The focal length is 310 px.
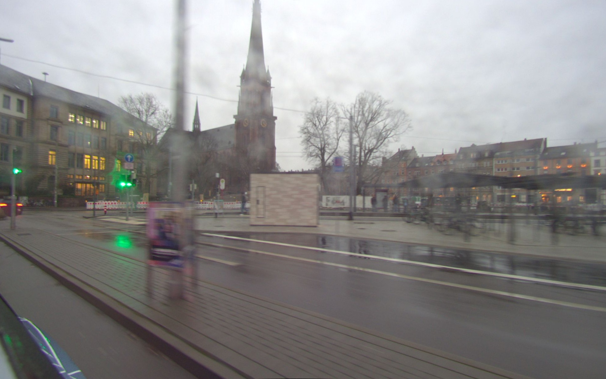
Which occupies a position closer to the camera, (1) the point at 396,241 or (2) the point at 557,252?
(2) the point at 557,252

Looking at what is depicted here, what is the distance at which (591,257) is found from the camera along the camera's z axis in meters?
8.17

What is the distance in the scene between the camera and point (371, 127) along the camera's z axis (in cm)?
6386

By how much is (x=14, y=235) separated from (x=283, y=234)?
33.0ft

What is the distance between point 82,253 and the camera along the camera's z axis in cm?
761

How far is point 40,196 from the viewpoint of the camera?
50599 mm

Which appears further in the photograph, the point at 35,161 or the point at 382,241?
the point at 35,161

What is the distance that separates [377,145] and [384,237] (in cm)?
4351

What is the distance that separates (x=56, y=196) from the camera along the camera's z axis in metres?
49.3

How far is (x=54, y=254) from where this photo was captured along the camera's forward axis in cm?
763

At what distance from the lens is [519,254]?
28.6ft

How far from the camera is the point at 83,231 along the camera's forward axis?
15.0 m

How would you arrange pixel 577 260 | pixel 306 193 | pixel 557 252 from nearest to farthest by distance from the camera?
1. pixel 577 260
2. pixel 557 252
3. pixel 306 193

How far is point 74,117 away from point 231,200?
3854cm

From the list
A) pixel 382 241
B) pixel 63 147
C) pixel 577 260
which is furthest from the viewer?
pixel 63 147

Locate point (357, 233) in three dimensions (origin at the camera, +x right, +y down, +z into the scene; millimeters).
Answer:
(2666, 1990, 14232)

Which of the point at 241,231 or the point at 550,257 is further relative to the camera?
the point at 241,231

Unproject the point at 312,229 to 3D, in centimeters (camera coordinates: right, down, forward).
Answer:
(72, 210, 1648)

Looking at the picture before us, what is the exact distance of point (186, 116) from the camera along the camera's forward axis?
4.24 meters

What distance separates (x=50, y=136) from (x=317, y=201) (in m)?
64.2

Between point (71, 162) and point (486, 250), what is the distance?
7511 centimetres

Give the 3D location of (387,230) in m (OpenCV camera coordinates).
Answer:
(4.64, 2.11, 16.48)

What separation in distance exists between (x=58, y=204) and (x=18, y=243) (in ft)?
164
